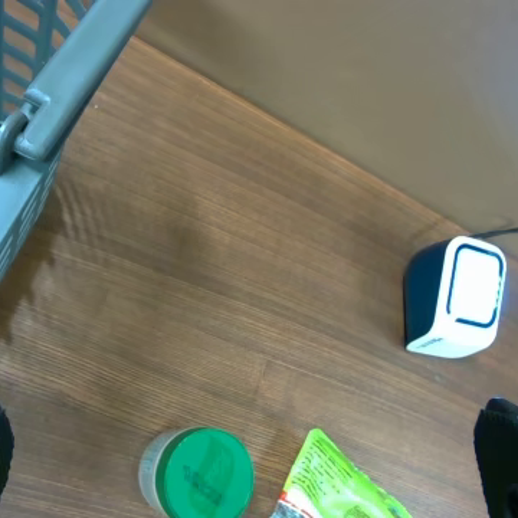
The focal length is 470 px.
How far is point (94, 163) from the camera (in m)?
0.454
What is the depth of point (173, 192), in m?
0.476
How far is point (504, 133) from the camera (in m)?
0.485
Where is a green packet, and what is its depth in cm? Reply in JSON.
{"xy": [328, 489], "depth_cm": 41.4}
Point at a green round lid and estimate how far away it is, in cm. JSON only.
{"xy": [205, 474], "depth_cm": 32.0}
